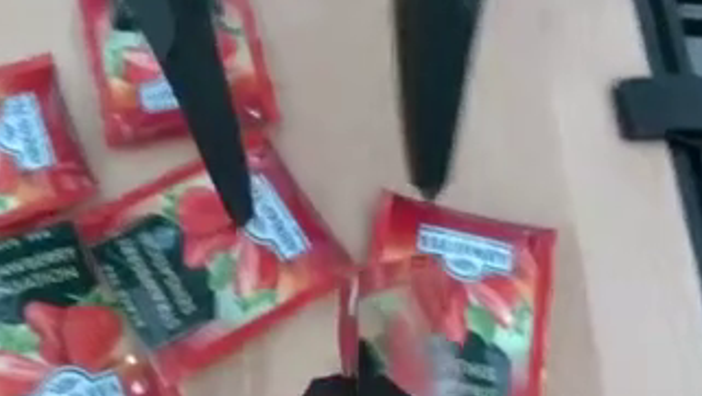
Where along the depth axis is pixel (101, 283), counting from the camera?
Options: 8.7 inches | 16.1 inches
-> 8.7 inches
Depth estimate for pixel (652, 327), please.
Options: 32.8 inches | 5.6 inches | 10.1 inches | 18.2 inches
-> 10.1 inches
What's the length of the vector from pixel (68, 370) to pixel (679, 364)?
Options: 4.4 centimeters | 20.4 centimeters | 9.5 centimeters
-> 20.4 centimeters
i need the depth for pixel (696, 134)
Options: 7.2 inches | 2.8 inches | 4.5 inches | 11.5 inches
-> 11.5 inches
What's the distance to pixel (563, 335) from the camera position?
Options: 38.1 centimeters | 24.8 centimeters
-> 24.8 centimeters
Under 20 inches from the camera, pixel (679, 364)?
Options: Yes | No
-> Yes
